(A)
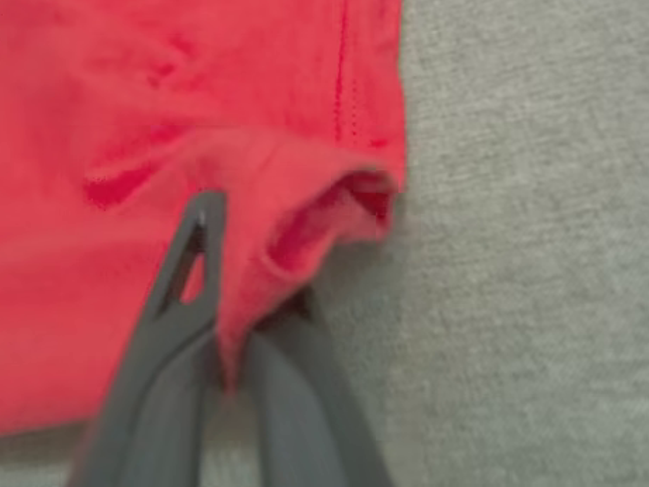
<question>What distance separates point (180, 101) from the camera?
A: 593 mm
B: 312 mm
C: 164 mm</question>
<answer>C</answer>
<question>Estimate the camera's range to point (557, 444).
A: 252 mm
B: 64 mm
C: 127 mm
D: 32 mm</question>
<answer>C</answer>
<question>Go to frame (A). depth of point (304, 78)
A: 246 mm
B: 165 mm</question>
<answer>B</answer>
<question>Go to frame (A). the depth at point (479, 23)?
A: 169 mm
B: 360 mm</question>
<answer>A</answer>
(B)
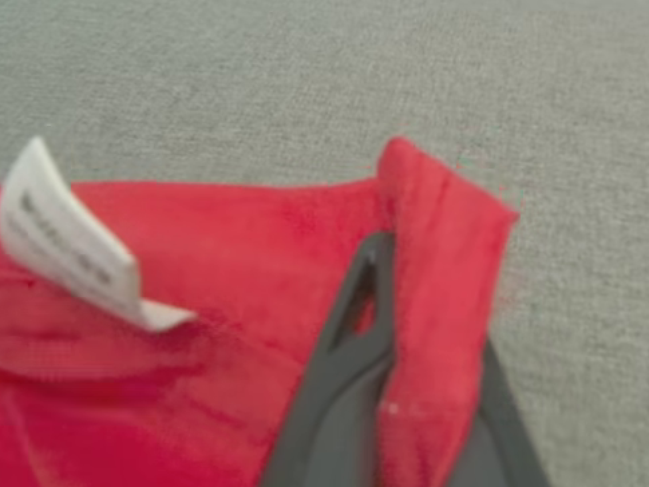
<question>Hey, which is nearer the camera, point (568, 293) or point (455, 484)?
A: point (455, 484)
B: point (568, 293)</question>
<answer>A</answer>
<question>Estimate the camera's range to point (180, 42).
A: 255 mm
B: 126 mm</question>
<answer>A</answer>
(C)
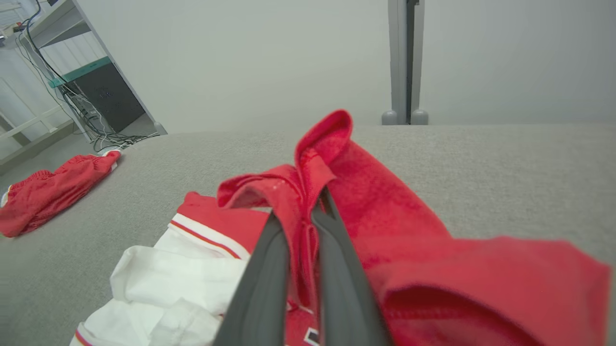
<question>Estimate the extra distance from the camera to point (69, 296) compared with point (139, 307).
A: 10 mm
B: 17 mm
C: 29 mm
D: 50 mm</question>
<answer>D</answer>
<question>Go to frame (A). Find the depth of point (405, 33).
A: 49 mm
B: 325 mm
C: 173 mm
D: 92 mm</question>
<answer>C</answer>
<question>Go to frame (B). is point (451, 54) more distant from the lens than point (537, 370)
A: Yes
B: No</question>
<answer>A</answer>
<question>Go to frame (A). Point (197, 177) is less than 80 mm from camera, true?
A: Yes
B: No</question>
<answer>B</answer>
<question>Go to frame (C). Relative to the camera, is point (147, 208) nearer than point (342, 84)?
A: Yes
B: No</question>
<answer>A</answer>
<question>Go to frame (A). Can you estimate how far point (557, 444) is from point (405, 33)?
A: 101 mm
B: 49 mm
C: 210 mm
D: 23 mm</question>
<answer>A</answer>
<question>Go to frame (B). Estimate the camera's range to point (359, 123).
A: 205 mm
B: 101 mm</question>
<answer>A</answer>
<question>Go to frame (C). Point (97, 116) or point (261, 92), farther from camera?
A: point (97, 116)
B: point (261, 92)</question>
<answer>A</answer>
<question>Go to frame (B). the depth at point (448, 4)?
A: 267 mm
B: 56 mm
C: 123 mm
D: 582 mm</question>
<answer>A</answer>
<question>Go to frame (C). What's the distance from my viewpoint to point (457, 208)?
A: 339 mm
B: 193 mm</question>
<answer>B</answer>
